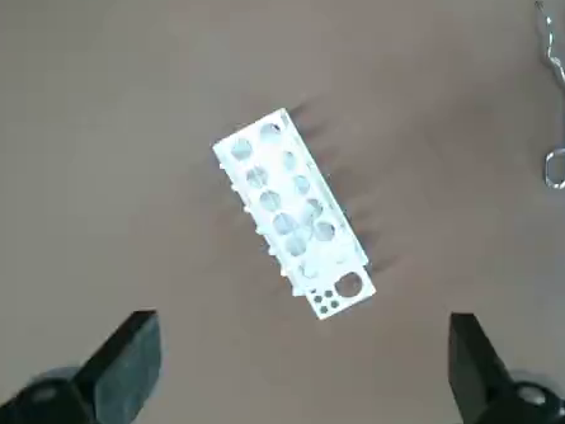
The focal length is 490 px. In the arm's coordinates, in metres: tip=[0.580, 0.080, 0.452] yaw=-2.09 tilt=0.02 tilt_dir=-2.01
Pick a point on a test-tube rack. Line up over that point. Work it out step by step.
Test-tube rack: pixel (293, 215)
Spot straight below the gripper: (325, 155)
Offset right in the image ≈ -0.032 m
Offset up in the image ≈ -0.053 m
Image right, in the arm's axes = (cos(yaw), sin(yaw)) = (cos(-2.09), sin(-2.09)) = (-0.496, -0.868)
Image up, in the arm's axes = (-sin(yaw), cos(yaw)) = (0.868, -0.496)
Move = offset right × image right + offset up × image up = -0.032 × (-0.496, -0.868) + (-0.053) × (0.868, -0.496) = (-0.030, 0.054) m
Goal = tip + move = (0.580, 0.080) + (-0.030, 0.054) = (0.550, 0.134) m
Distance to move = √((-0.030)² + 0.054²) = 0.062 m
Lined up to begin with (within 0.02 m)? 0.062 ≥ 0.02, so no
